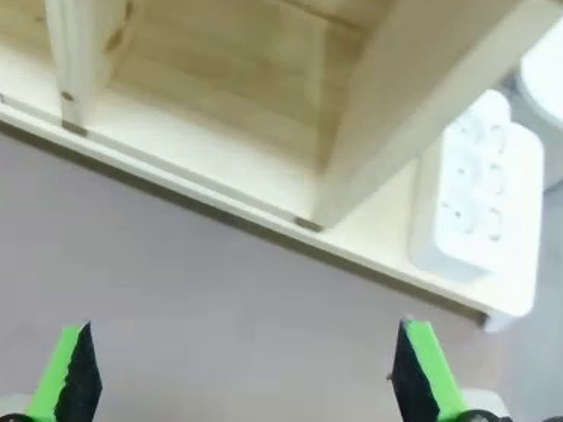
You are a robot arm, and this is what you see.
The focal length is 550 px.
1. Next, the distance between the white power strip at pixel (x=477, y=197) and the point at (x=401, y=207).
Options: 0.043 m | 0.096 m | 0.064 m | 0.144 m
0.064 m
2. Could you tell me how far apart the point at (x=468, y=301) and the point at (x=73, y=266) really are?
Options: 0.158 m | 1.410 m | 0.680 m | 0.327 m
0.327 m
3. From where this photo was taken, how far away is the point at (x=400, y=224)?
Options: 0.892 m | 0.445 m | 0.630 m
0.445 m
4. At what distance from the camera does the point at (x=394, y=421) appear?
Options: 0.441 m | 0.702 m
0.441 m
5. How far back from the lens is the point at (x=554, y=3)?
Options: 0.037 m | 0.377 m | 0.080 m | 0.174 m
0.174 m
